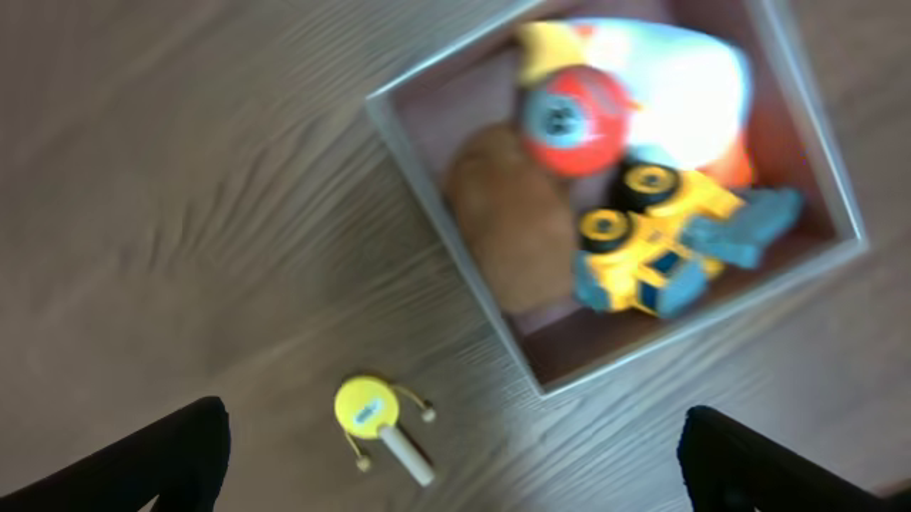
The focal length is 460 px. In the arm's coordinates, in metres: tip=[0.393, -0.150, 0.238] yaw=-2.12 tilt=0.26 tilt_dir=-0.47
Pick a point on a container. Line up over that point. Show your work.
Container: pixel (567, 342)
Where the gripper would land: (462, 264)
Gap right in the image ~ 0.070 m
Gap up in the image ~ -0.063 m
Image right, in the arm's axes = (cos(yaw), sin(yaw)) = (cos(-2.12), sin(-2.12)) = (-0.522, -0.853)
Image up, in the arm's axes = (-sin(yaw), cos(yaw)) = (0.853, -0.522)
Move = gap right * image right + gap up * image up = 0.070 * (-0.522, -0.853) + (-0.063) * (0.853, -0.522) = (-0.090, -0.027) m
Goal = tip + move = (0.393, -0.150) + (-0.090, -0.027) = (0.303, -0.177) m
Length of the move = sqrt((-0.090)**2 + (-0.027)**2) = 0.094 m
Lined up before the move (within 0.02 m)? 0.094 >= 0.02, so no
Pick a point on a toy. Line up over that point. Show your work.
Toy: pixel (365, 397)
Where the gripper would land: (462, 264)
Gap right in the image ~ -0.074 m
Gap up in the image ~ -0.124 m
Image right, in the arm's axes = (cos(yaw), sin(yaw)) = (cos(-2.12), sin(-2.12)) = (-0.522, -0.853)
Image up, in the arm's axes = (-sin(yaw), cos(yaw)) = (0.853, -0.522)
Move = gap right * image right + gap up * image up = -0.074 * (-0.522, -0.853) + (-0.124) * (0.853, -0.522) = (-0.067, 0.128) m
Goal = tip + move = (0.393, -0.150) + (-0.067, 0.128) = (0.326, -0.022) m
Length of the move = sqrt((-0.067)**2 + 0.128**2) = 0.144 m
Lined up before the move (within 0.02 m)? 0.144 >= 0.02, so no
